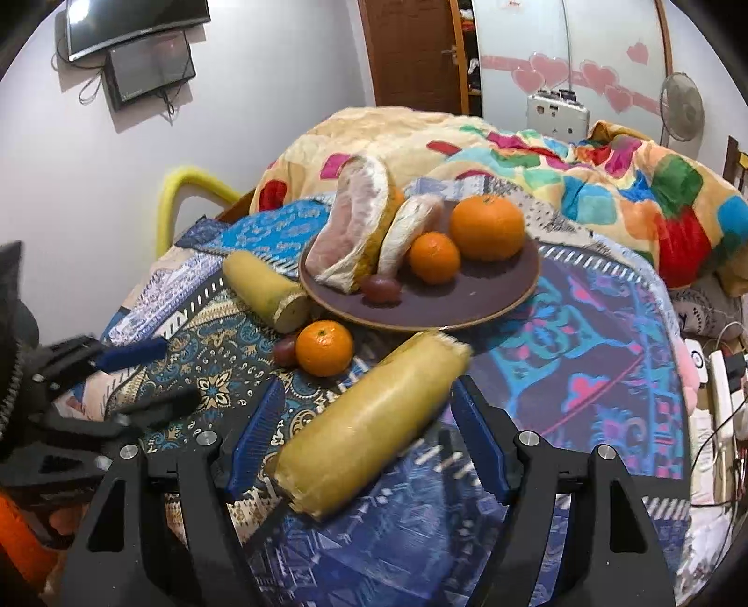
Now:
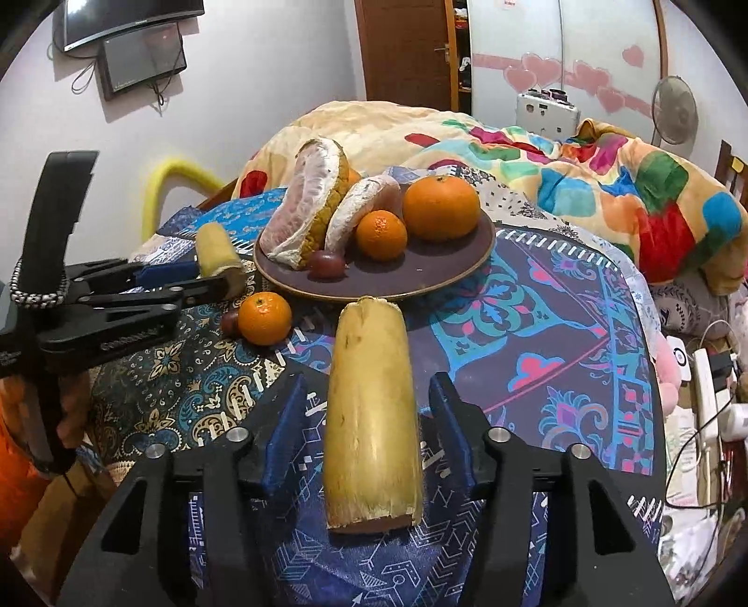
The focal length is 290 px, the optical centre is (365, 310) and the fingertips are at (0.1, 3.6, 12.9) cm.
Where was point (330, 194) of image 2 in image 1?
[382, 216]
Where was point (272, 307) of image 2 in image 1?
[335, 338]
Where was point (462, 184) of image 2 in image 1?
[508, 205]
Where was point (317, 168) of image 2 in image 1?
[365, 188]
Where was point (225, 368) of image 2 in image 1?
[283, 401]
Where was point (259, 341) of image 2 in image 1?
[320, 372]
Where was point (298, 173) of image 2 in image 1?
[342, 192]
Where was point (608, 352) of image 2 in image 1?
[644, 368]
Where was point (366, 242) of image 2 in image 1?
[420, 266]
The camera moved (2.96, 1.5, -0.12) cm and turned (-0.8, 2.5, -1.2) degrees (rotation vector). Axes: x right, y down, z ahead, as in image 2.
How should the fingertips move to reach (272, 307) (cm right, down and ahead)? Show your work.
In image 1: (335, 338)
Lens distortion: small
Corrected for the turn = (335, 338) rotated by (0.8, -2.5, 1.2) degrees = (322, 333)
Disparity in x = 322 - 272 = 50 px
Pixels from centre = 322 - 365 = -43 px
Depth = (focal length * move right - pixels from centre * move ahead) / disparity = (290 * 2.96 - (-43) * (-0.12)) / 50 = (858.4 - 5.16) / 50 = 853.24 / 50 = 17.1 cm
Right of the camera ≈ -5.7 cm
Down from the camera ≈ -0.2 cm
From the fingertips = (right, down, depth) - fingertips = (-5.7, -0.2, 17.1) - (0.1, 3.6, 12.9) = (-5.8, -3.8, 4.2) cm
Would the fingertips close on that exact spot? no
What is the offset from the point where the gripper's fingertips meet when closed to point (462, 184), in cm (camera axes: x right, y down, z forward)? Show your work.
In image 1: (508, 205)
Lens distortion: too large to triangulate
Estimated depth ≈ 19.9 cm
Right of the camera ≈ 7.5 cm
Down from the camera ≈ -9.6 cm
From the fingertips = (right, down, depth) - fingertips = (7.5, -9.6, 19.9) - (0.1, 3.6, 12.9) = (7.4, -13.2, 7.0) cm
Would the fingertips close on that exact spot? no
